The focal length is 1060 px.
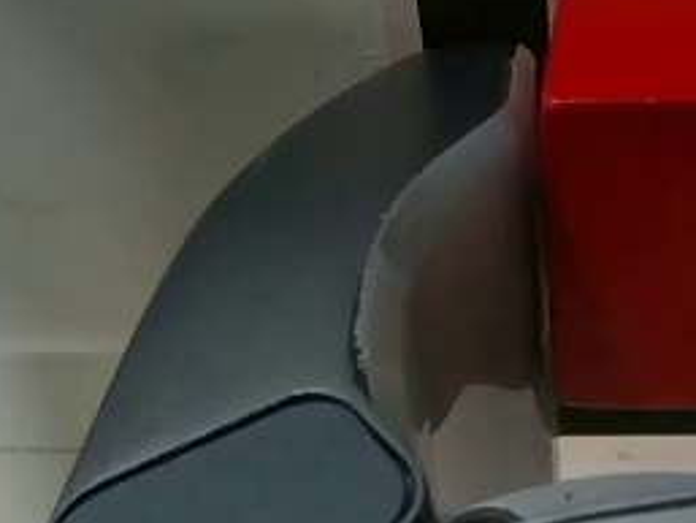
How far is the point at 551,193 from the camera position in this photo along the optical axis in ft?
0.357

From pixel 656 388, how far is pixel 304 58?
7.1 cm

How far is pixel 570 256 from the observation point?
0.111 meters

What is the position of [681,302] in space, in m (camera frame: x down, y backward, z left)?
(0.004, -0.110, -0.036)

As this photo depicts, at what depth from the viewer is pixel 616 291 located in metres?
0.111

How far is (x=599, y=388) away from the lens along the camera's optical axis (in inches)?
4.61

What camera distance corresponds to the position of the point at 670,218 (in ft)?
0.349

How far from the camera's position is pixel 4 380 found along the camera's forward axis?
201mm

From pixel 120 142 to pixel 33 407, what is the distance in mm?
60

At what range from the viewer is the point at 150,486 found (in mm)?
75

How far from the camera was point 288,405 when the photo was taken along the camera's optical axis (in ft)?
0.254

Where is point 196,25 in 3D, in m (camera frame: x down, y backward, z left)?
(-0.034, -0.155, 0.021)

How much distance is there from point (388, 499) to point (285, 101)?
0.097 metres

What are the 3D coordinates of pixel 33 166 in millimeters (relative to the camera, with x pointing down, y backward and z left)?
(-15, -175, 48)

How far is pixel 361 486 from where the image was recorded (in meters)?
0.071
